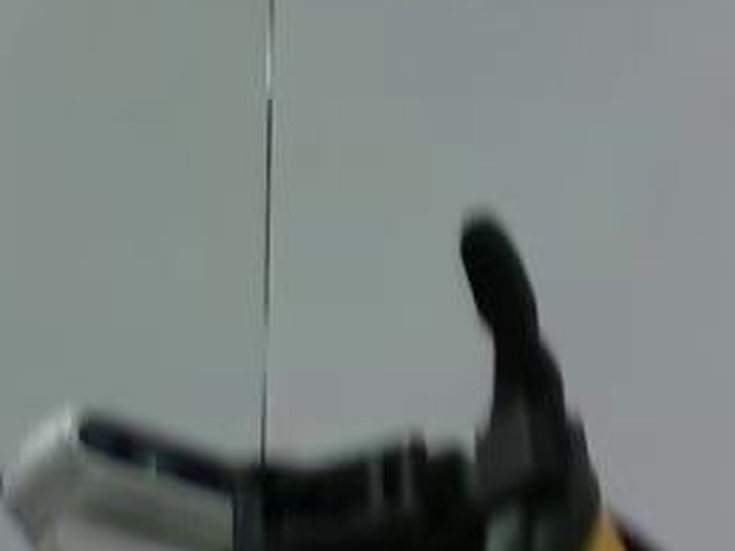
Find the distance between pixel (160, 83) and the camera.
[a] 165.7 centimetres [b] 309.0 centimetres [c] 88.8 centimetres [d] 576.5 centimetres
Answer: [c]
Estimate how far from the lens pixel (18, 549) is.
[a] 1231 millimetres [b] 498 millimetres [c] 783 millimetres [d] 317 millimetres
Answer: [c]
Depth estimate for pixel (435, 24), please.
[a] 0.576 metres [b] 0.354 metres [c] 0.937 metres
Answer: [c]
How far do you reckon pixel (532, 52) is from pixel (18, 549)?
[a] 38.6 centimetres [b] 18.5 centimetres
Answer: [a]
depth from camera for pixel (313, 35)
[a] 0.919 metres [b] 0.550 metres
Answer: [a]
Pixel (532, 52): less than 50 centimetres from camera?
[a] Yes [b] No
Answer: [b]
